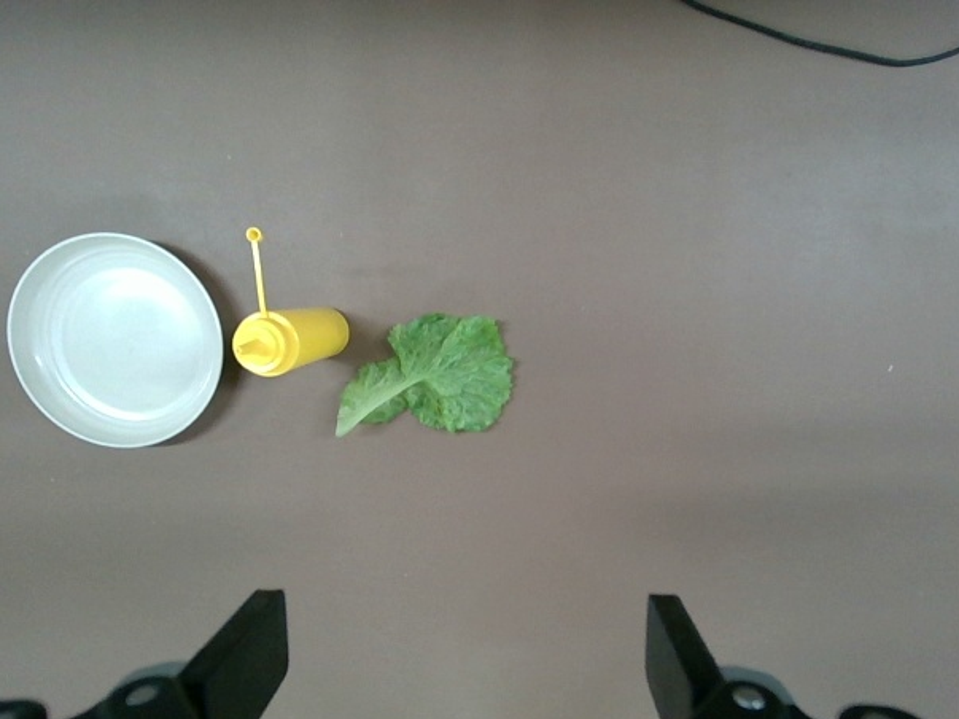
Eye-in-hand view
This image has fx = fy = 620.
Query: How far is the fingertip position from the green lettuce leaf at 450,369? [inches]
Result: Around 16.2 in, I'd say.
